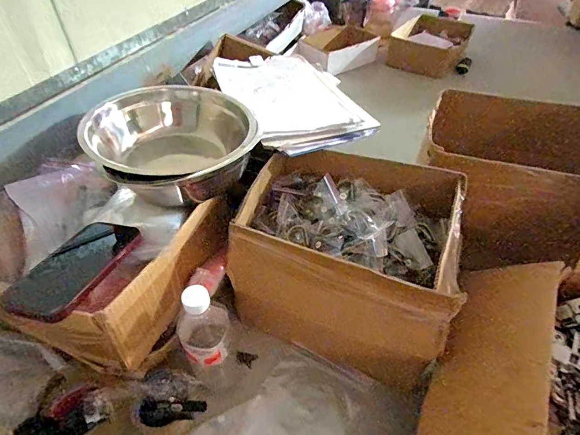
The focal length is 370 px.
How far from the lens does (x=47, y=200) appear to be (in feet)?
1.838

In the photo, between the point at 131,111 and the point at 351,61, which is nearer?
the point at 131,111

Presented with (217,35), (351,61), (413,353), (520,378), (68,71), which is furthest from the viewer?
(351,61)

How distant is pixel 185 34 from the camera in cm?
74.4

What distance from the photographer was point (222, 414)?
21.42 inches

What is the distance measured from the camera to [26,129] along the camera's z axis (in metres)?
0.521

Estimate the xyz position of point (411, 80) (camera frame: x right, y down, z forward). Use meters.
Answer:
(0.463, -0.527, 1.447)

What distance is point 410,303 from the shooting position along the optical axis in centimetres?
44.3

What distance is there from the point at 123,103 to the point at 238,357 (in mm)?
448

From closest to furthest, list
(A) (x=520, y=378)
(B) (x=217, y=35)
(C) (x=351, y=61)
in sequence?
(A) (x=520, y=378)
(B) (x=217, y=35)
(C) (x=351, y=61)

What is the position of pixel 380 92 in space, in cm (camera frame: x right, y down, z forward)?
(35.1, -49.1, 147.6)

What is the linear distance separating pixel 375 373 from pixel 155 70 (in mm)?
670

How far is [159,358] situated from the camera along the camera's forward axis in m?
0.508

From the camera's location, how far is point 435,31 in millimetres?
1413

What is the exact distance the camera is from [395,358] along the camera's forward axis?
1.711 ft

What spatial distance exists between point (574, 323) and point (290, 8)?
117.9 centimetres

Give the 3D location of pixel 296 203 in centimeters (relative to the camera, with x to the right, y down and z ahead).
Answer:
(1.1, -2.3, 60.7)

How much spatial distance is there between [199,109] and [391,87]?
1.058 meters

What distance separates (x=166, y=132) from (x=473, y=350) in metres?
0.552

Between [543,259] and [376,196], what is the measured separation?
244 millimetres

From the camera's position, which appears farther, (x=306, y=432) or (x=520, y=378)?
(x=306, y=432)

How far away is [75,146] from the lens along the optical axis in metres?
0.601

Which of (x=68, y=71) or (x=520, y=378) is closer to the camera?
(x=520, y=378)
